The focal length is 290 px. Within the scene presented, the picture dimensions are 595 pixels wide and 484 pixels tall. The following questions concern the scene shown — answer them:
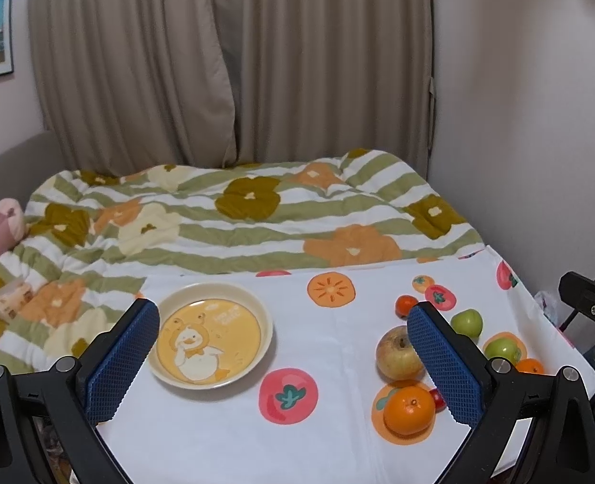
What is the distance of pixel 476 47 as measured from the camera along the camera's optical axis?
2.792 ft

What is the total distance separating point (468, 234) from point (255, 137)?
1.047 metres

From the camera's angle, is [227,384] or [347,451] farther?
[227,384]

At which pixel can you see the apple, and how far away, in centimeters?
[399,353], 32.8 centimeters

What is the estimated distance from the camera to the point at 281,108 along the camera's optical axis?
4.284 feet

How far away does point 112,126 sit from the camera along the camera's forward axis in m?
1.262

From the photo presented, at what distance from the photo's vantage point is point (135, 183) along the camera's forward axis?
132.5 centimetres

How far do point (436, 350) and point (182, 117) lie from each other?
143.2 cm

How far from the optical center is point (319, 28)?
108.4 centimetres

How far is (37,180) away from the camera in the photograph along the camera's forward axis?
38.99 inches

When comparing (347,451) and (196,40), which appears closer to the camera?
(347,451)

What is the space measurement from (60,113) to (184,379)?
5.356 ft

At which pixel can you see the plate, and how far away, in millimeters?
[265,331], 403 millimeters

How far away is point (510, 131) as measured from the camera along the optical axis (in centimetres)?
81.7

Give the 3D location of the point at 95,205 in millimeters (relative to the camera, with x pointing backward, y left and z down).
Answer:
(-1059, 881, -143)

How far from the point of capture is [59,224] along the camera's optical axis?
0.892 m

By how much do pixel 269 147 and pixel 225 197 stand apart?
0.447 m

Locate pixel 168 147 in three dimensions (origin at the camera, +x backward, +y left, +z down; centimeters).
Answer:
(-131.5, 64.8, -46.6)

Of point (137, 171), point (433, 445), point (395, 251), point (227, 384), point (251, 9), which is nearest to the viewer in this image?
point (433, 445)
